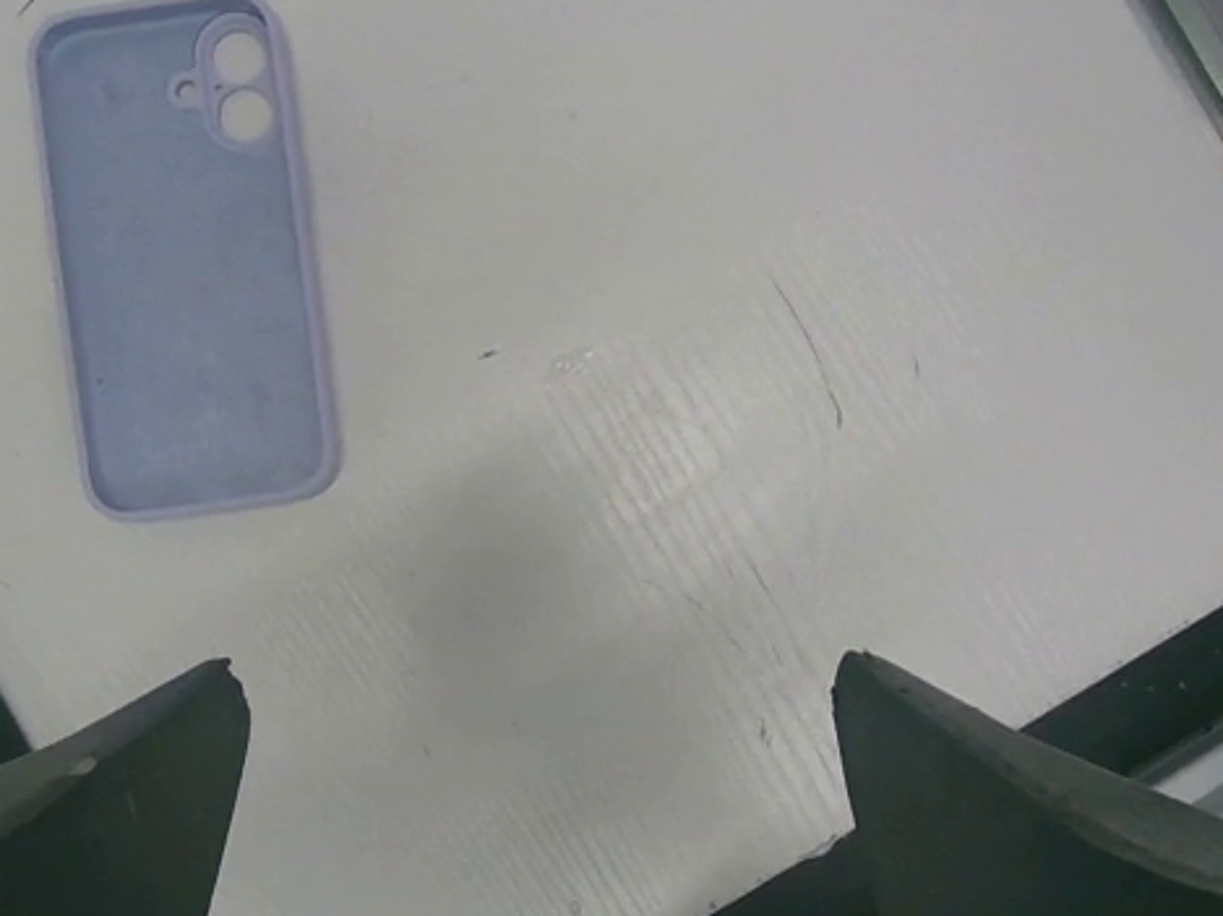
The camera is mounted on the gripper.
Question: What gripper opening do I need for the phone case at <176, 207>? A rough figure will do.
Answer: 8 cm.

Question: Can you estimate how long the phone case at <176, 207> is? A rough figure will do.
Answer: 15 cm.

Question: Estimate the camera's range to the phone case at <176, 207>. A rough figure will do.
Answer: 30 cm.

